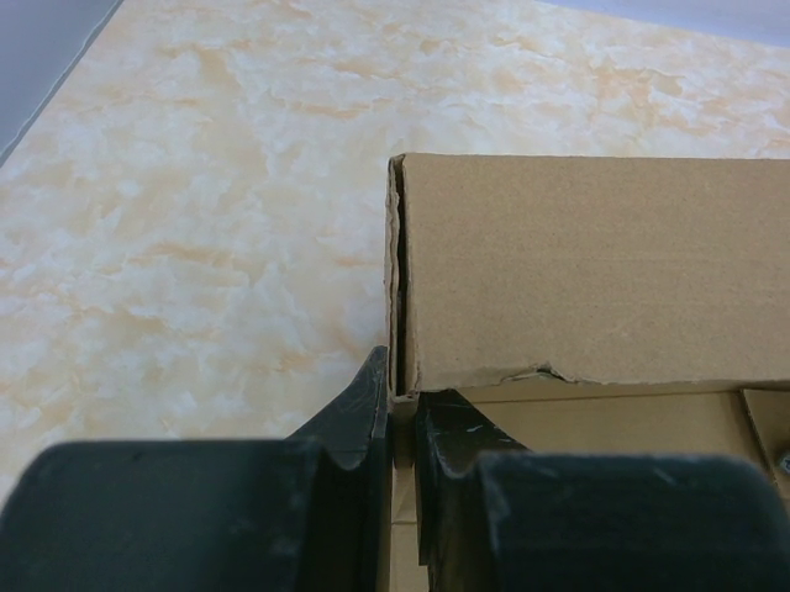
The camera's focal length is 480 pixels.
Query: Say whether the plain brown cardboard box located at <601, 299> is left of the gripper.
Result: no
